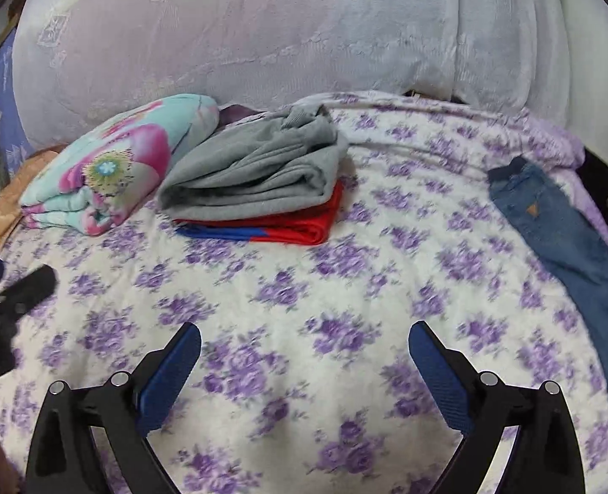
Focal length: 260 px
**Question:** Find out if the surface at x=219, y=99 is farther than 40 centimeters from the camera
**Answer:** Yes

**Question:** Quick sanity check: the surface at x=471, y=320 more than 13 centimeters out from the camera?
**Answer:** Yes

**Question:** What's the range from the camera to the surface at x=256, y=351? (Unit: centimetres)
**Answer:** 21.2 centimeters

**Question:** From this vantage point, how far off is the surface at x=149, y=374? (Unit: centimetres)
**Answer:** 6.6 centimeters

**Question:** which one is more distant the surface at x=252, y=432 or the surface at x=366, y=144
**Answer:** The surface at x=366, y=144

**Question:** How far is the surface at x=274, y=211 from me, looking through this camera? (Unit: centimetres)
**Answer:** 29.8 centimeters

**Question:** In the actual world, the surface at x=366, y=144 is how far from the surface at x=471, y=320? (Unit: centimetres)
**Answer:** 37.7 centimeters

